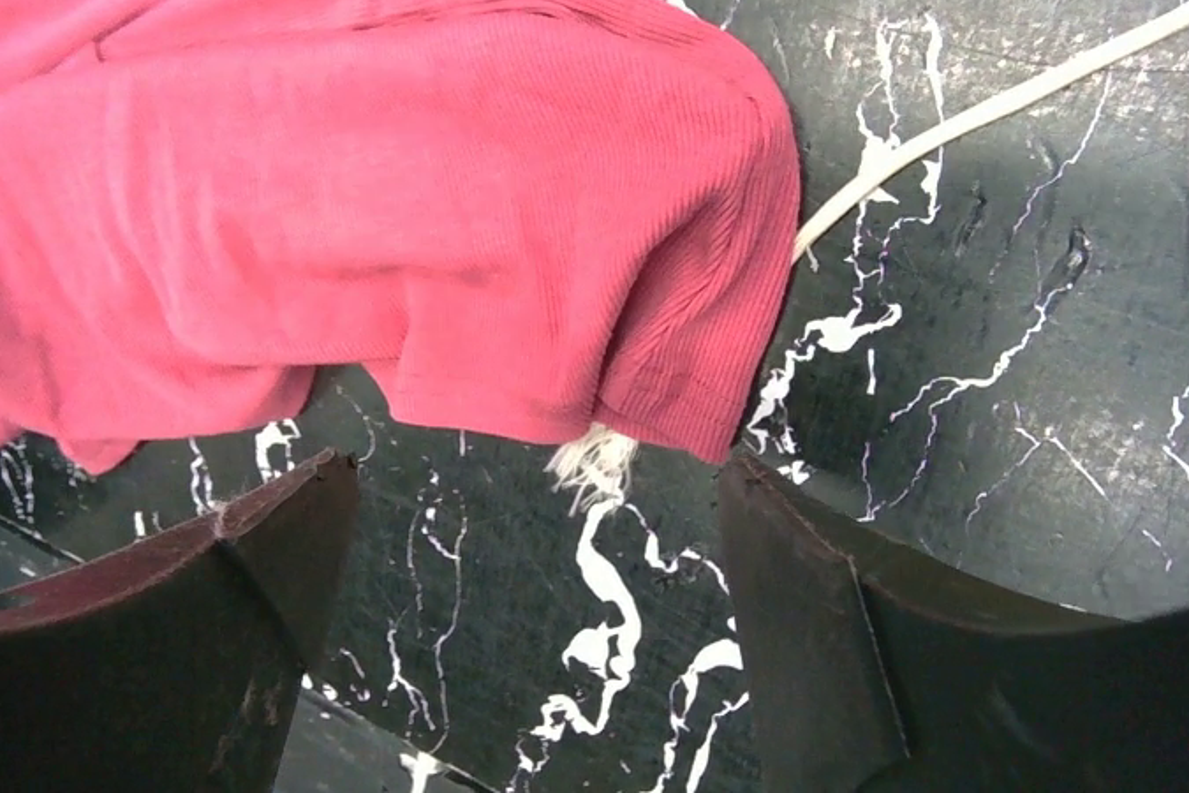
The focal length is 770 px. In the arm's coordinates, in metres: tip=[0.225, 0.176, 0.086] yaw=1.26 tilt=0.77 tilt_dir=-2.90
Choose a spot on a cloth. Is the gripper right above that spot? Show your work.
Cloth: at (418, 163)
Going straight down, the gripper lands at: (647, 393)
Gap right in the image ~ -0.059 m
Gap up in the image ~ 0.061 m
Image right, in the arm's axes = (cos(yaw), sin(yaw)) = (cos(1.26), sin(1.26)) = (0.306, 0.952)
Image up, in the arm's axes = (-sin(yaw), cos(yaw)) = (-0.952, 0.306)
Move = gap right * image right + gap up * image up = -0.059 * (0.306, 0.952) + 0.061 * (-0.952, 0.306) = (-0.076, -0.038) m
Target = tip + move = (0.225, 0.176) + (-0.076, -0.038) = (0.149, 0.138) m
Length of the move = sqrt((-0.076)**2 + (-0.038)**2) = 0.085 m
Lined up (within 0.02 m)? 0.085 >= 0.02, so no
